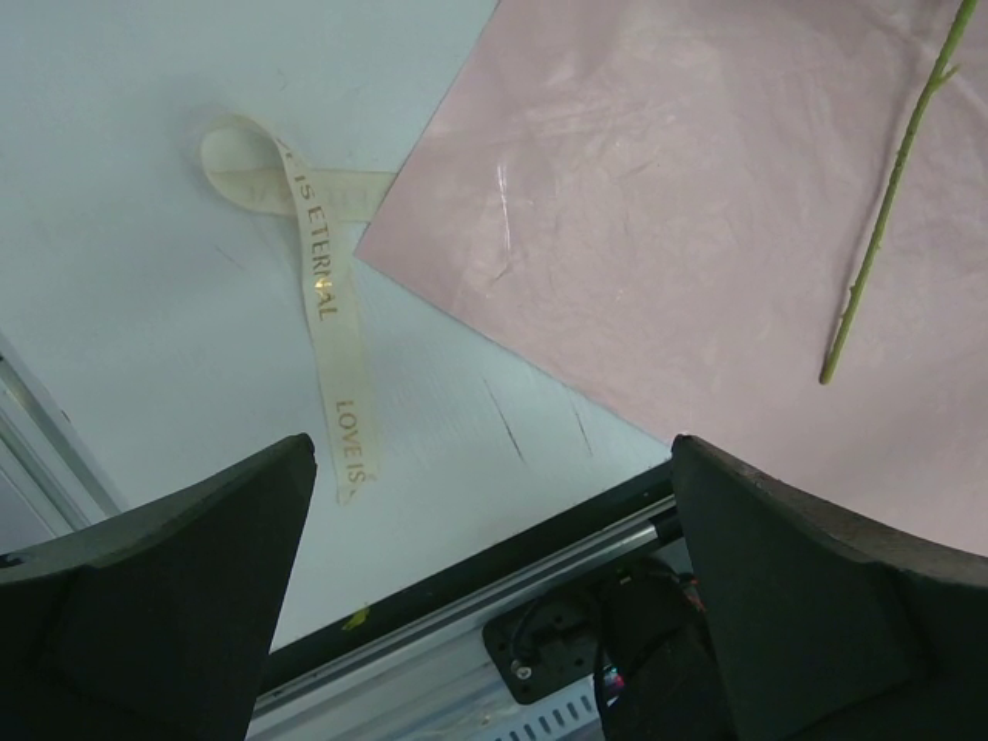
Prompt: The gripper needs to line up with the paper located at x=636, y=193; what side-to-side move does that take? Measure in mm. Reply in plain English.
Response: The lateral offset of the paper located at x=636, y=193 from the gripper fingertips is 77 mm to the right.

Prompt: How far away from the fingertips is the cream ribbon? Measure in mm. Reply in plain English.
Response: Distance from the fingertips to the cream ribbon: 204 mm.

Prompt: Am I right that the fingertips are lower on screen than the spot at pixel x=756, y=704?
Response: No.

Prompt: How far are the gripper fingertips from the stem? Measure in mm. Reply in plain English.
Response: The separation between the fingertips and the stem measures 354 mm.

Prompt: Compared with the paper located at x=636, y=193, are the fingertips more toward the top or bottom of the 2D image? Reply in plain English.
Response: The fingertips are nearer the bottom of the 2D image than the paper located at x=636, y=193.

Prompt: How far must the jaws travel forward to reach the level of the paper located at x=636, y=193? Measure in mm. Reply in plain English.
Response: The forward distance from the fingertips along the gripper's pointing direction to the paper located at x=636, y=193 is 206 mm.

